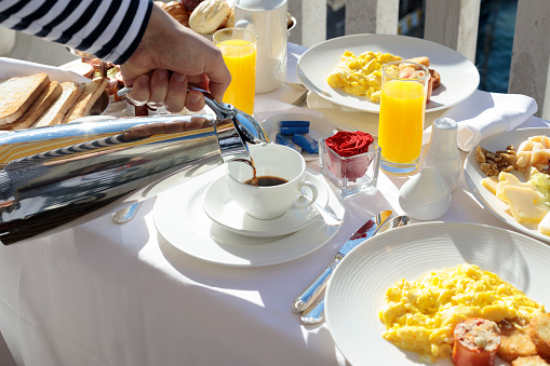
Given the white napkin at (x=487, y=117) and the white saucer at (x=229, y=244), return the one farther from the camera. the white napkin
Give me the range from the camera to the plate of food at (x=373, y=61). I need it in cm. 135.8 centimeters
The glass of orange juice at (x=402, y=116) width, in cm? 5.5 centimeters
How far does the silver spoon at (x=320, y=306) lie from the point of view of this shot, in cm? 93.9 centimeters
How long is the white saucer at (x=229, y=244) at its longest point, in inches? 7.7 inches
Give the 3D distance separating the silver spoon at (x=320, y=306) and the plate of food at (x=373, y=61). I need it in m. 0.530 meters
